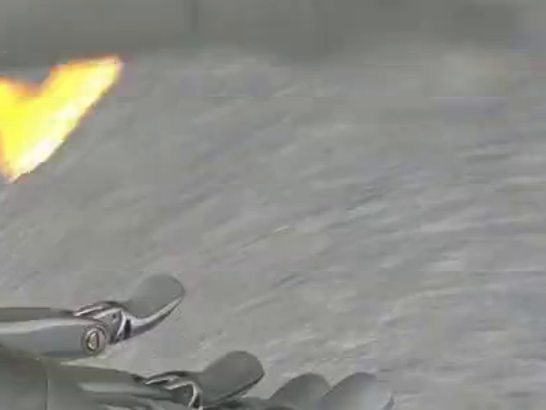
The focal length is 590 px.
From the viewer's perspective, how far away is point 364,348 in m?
0.79

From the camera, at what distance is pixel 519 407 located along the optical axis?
756 millimetres

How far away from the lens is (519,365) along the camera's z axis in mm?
749

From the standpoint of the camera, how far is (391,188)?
0.76 meters

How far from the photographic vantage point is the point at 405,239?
76.2cm

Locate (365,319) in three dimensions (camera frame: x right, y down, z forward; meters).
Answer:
(0.122, 0.153, 0.786)

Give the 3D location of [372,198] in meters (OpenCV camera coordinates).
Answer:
(0.126, -0.008, 0.764)

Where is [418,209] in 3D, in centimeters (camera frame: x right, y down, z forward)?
(18.2, 0.6, 75.5)

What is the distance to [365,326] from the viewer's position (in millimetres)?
787

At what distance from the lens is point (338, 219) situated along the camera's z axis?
778 millimetres

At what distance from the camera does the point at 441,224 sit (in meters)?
0.75

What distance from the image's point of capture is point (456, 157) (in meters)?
0.74
